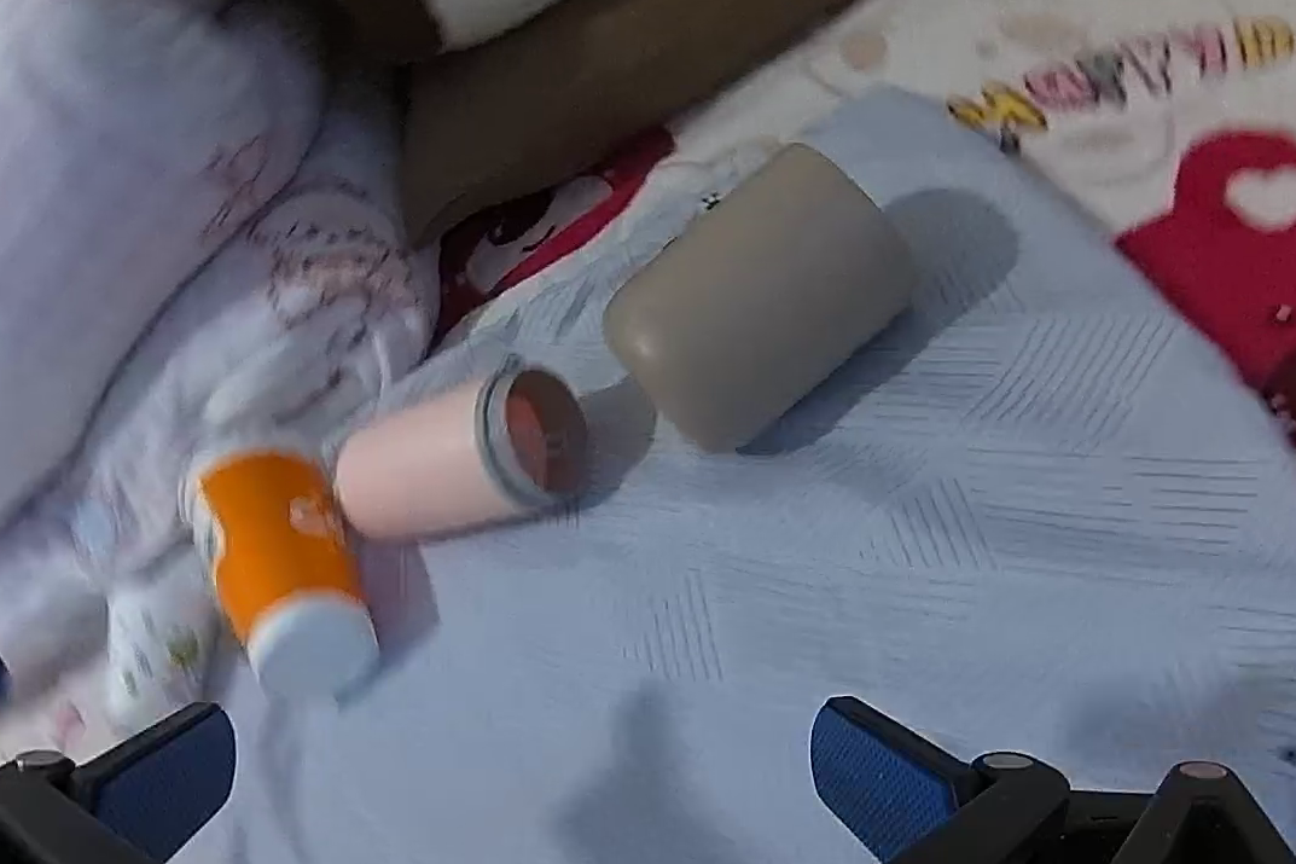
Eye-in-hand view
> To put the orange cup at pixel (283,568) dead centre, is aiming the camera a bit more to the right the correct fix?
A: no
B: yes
A
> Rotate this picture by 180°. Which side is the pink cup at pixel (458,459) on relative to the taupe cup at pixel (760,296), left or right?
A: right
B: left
A
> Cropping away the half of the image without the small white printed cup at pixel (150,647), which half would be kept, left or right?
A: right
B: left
B
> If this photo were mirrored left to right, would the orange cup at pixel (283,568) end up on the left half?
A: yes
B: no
B
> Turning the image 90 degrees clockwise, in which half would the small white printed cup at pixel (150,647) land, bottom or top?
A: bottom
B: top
B
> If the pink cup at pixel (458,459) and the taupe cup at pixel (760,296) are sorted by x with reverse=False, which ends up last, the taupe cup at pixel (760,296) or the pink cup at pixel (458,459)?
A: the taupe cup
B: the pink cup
A
